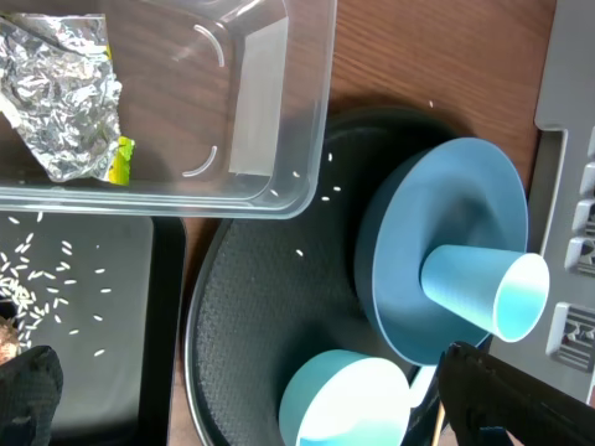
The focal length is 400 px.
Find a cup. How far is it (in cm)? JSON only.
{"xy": [486, 283], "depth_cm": 32.5}
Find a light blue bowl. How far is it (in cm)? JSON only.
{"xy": [450, 198], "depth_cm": 39.5}
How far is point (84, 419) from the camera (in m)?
0.268
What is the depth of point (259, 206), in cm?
20.0
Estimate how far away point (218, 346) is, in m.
0.305
